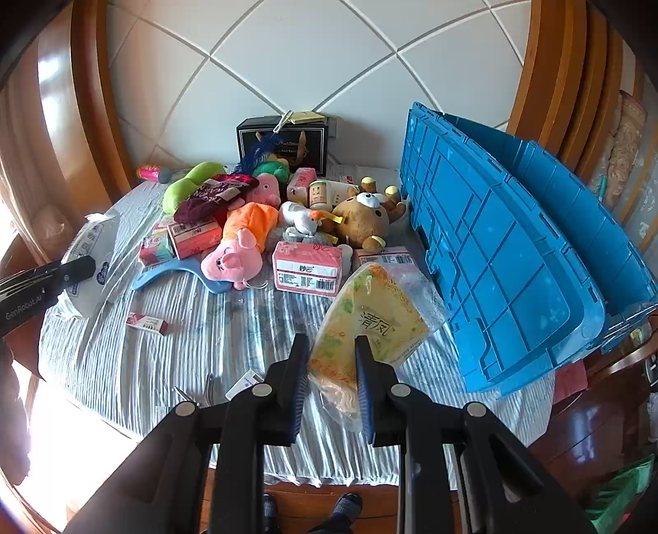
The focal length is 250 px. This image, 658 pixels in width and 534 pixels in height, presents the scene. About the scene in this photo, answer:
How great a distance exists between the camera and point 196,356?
0.370 metres

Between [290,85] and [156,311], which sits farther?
[290,85]

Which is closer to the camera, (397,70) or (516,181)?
(516,181)

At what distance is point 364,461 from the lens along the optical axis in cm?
29.9

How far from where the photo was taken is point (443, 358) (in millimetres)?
395

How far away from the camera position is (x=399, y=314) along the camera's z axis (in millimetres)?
132

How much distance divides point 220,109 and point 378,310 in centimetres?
85.3

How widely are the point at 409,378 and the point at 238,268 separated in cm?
34.8

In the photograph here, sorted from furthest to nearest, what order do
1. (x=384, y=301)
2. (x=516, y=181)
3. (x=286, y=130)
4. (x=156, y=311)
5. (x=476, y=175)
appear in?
(x=286, y=130), (x=156, y=311), (x=476, y=175), (x=516, y=181), (x=384, y=301)

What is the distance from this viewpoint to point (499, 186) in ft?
0.738

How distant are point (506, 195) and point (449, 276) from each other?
182 mm

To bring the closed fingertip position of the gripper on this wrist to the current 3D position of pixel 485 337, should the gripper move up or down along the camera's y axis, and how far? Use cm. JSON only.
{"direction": "down", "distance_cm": 3.7}

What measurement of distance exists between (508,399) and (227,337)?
0.523m

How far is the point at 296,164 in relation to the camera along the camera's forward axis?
0.696 metres

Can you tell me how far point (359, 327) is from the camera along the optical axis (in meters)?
0.129

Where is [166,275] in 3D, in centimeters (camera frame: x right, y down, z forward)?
(-35.1, -0.8, 46.0)

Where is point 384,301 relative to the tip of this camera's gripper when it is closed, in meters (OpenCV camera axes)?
(0.027, -0.025, 0.003)

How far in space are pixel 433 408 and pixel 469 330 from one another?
0.989ft

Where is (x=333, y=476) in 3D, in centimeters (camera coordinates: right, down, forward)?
(0.3, 28.7, 28.6)

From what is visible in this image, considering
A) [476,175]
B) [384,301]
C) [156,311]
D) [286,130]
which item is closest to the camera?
[384,301]

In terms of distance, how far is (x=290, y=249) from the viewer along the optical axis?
1.364 feet

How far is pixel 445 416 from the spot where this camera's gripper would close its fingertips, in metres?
0.073

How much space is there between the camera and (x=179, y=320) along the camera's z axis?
40.5 centimetres

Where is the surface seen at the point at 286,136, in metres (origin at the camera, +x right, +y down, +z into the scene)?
(-0.128, -0.405, 0.630)

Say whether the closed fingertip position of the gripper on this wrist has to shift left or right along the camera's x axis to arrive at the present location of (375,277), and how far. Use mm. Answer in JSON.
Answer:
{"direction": "right", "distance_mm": 23}

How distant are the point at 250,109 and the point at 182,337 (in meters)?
0.699

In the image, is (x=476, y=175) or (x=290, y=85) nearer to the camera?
(x=476, y=175)
